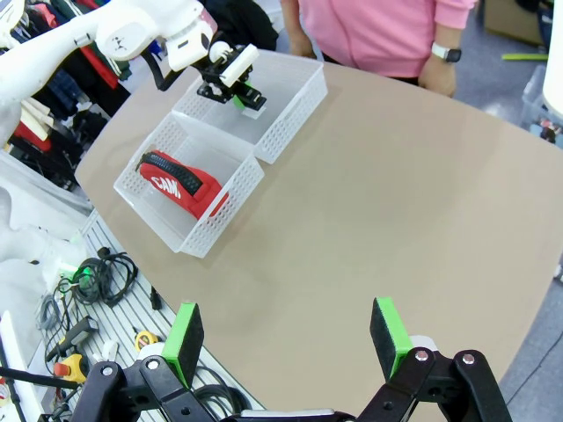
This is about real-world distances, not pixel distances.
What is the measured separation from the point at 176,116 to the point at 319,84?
32.1cm

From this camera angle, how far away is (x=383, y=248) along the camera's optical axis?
446mm

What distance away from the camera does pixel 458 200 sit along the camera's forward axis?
42.7 centimetres

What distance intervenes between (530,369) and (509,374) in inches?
4.04

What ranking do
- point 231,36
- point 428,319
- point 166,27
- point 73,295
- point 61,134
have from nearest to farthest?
point 428,319 → point 166,27 → point 73,295 → point 231,36 → point 61,134

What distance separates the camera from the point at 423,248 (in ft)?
1.387

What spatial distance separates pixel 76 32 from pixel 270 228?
19.09 inches

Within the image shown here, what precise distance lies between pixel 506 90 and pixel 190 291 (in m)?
1.858

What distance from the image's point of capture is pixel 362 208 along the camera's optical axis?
0.484 metres

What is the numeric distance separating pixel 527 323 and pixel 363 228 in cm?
28.4

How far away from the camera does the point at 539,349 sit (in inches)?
35.55

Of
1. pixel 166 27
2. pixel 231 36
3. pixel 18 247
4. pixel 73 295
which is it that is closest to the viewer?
pixel 166 27

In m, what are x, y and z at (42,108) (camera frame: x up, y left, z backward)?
(0.667, 1.464, -1.486)

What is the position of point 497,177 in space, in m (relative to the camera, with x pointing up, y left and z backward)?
(0.062, -0.333, -0.414)

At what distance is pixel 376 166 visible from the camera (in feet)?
1.652

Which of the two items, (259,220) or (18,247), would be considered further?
(18,247)

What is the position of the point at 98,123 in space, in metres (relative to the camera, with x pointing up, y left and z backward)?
(1.021, 1.994, -2.979)

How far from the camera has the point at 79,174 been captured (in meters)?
0.886

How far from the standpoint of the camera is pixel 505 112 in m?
1.346

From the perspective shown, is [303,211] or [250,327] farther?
[303,211]

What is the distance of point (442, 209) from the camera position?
1.419 ft

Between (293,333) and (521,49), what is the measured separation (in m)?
2.221

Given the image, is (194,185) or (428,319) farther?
(194,185)
